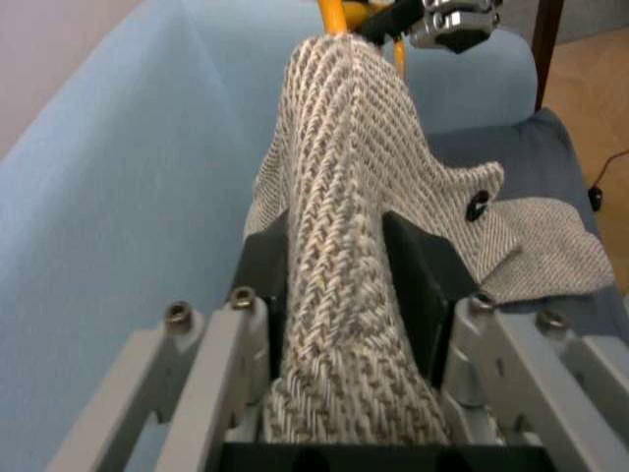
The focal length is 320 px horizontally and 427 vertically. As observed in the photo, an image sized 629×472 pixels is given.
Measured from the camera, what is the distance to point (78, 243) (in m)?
0.393

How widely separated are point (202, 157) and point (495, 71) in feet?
1.756

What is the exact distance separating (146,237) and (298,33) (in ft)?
1.186

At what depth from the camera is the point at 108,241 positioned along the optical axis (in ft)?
1.403

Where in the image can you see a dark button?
(479,204)

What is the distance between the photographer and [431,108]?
0.570m

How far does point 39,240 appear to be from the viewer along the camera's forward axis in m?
0.362

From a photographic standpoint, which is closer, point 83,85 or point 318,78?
point 318,78

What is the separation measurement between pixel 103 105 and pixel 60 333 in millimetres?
244

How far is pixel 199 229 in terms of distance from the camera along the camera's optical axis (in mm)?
583

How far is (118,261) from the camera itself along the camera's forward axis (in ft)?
1.437

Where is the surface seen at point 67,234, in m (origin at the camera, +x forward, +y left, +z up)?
(0.385, 0.298, 0.003)

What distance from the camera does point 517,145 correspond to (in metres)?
0.560

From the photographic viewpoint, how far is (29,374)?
1.114 feet

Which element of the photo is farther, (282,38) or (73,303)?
(282,38)

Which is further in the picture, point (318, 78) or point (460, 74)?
point (460, 74)

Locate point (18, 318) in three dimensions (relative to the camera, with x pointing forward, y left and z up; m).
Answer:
(0.335, 0.312, -0.064)

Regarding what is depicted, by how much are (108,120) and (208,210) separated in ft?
0.660
